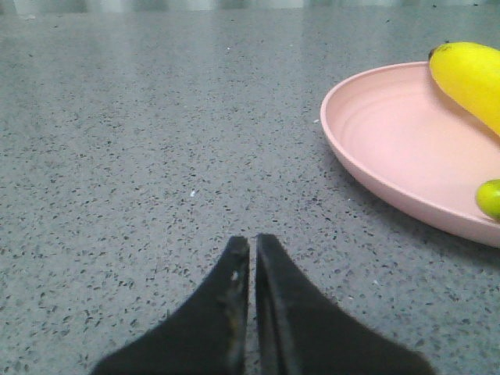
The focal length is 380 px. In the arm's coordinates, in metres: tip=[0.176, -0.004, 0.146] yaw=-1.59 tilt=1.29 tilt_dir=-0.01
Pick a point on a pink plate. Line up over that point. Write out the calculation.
Pink plate: pixel (417, 150)
Spot straight below the gripper: (245, 351)
Offset right in the picture: about 0.107 m
Offset up in the picture: about 0.134 m
Picture right, in the arm's axes = (cos(yaw), sin(yaw)) = (cos(-1.59), sin(-1.59)) = (-0.019, -1.000)
Picture up, in the arm's axes = (-sin(yaw), cos(yaw)) = (1.000, -0.019)
Move = offset right * picture right + offset up * picture up = 0.107 * (-0.019, -1.000) + 0.134 * (1.000, -0.019) = (0.132, -0.110) m
New position = tip + move = (0.176, -0.004) + (0.132, -0.110) = (0.308, -0.114) m
Length of the move = sqrt(0.132^2 + (-0.110)^2) = 0.172 m
Lined up before the move (within 0.02 m)? 0.172 >= 0.02, so no
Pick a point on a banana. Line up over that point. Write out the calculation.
Banana: pixel (464, 66)
Spot straight below the gripper: (245, 351)
Offset right in the picture: about 0.140 m
Offset up in the picture: about 0.173 m
Picture right, in the arm's axes = (cos(yaw), sin(yaw)) = (cos(-1.59), sin(-1.59)) = (-0.019, -1.000)
Picture up, in the arm's axes = (-sin(yaw), cos(yaw)) = (1.000, -0.019)
Move = offset right * picture right + offset up * picture up = 0.140 * (-0.019, -1.000) + 0.173 * (1.000, -0.019) = (0.170, -0.143) m
New position = tip + move = (0.176, -0.004) + (0.170, -0.143) = (0.346, -0.147) m
Length of the move = sqrt(0.170^2 + (-0.143)^2) = 0.222 m
Lined up before the move (within 0.02 m)? 0.222 >= 0.02, so no
